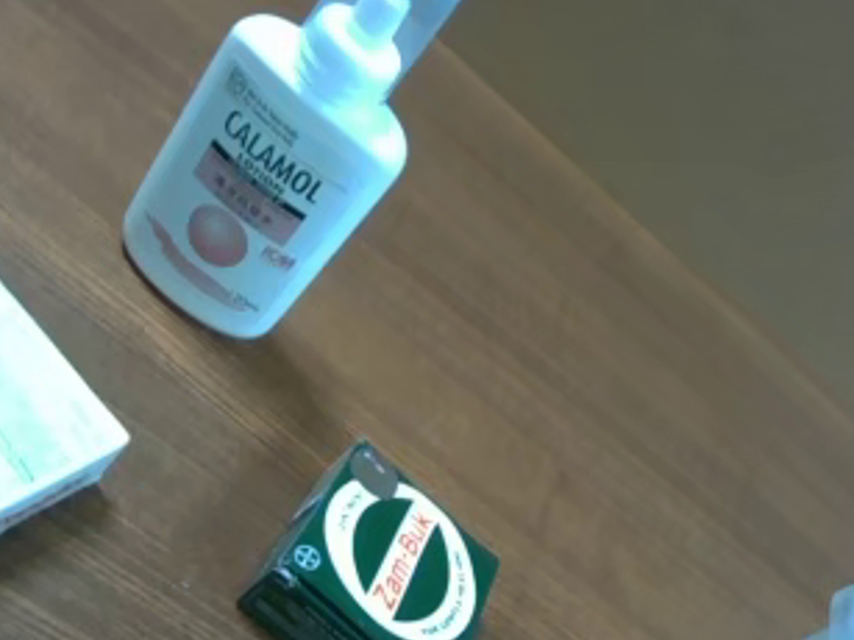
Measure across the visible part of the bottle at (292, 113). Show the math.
True span ≈ 6.1 cm
Endpoints: (214, 61), (392, 180)
Span in the image = √((392 − 214)² + (180 − 61)²) = 214 px
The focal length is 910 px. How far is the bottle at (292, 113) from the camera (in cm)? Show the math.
Distance = focal length × true span ÷ span in the image = 910 × 6.1 ÷ 214 = 25.9 cm
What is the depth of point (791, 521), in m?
0.50
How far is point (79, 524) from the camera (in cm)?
24.0
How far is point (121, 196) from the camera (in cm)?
32.1
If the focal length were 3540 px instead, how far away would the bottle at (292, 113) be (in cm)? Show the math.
Distance = focal length × true span ÷ span in the image = 3540 × 6.1 ÷ 214 = 100.9 cm
